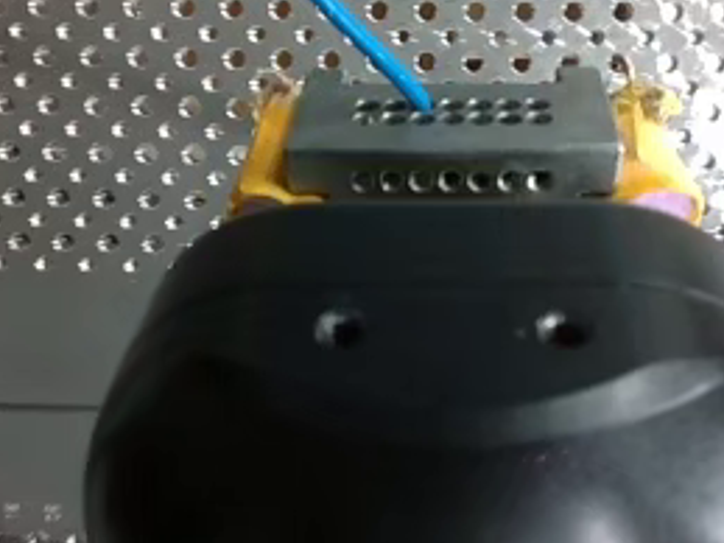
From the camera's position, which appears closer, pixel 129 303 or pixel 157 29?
pixel 157 29

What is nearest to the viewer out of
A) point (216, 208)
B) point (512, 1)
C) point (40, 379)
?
point (512, 1)

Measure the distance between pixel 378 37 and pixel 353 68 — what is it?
0.016m

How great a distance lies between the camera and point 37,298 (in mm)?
395

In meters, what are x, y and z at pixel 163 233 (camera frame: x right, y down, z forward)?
(-0.088, -0.017, 0.381)

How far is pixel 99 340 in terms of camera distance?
1.304 feet

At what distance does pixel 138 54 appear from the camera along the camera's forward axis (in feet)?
1.193

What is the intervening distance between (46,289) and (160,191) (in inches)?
2.83

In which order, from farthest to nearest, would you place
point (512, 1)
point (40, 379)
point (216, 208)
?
1. point (40, 379)
2. point (216, 208)
3. point (512, 1)

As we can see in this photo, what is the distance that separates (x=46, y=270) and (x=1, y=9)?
112 millimetres

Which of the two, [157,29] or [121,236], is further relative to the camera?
[121,236]

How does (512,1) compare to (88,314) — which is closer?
(512,1)

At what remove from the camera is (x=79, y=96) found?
1.208 ft

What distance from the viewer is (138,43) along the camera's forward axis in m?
0.360

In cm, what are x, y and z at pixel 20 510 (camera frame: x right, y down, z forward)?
(-16.6, 11.7, 42.5)

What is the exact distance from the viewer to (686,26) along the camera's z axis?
1.108ft

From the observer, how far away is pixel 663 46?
340 mm

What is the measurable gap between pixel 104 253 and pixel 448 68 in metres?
0.174

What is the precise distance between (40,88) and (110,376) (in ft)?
0.436

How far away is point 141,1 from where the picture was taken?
0.356m

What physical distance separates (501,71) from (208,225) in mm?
145

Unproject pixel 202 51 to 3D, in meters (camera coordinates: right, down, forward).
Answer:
(-0.067, -0.092, 0.358)

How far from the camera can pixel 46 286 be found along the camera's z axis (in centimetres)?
39.3
